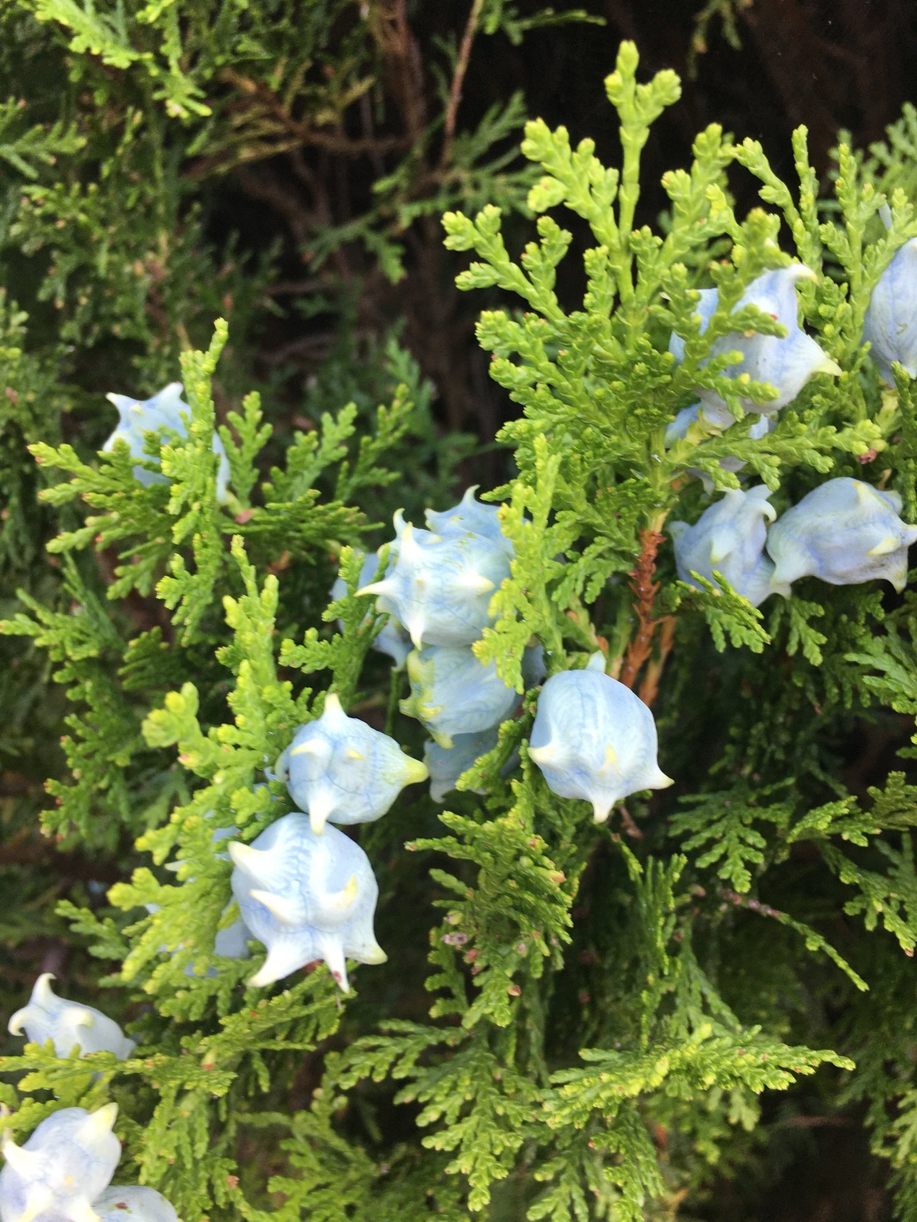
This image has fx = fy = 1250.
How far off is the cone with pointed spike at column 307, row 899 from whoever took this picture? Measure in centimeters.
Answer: I'd estimate 12.5 cm.
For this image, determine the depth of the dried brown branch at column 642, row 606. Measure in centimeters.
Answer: Roughly 14.9 cm from the viewpoint.
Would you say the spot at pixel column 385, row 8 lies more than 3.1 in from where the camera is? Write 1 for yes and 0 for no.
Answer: 1
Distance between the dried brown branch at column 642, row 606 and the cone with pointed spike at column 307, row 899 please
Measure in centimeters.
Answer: Straight line: 5.3 cm.
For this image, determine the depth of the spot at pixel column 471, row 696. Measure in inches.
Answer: I'd say 5.4 in.
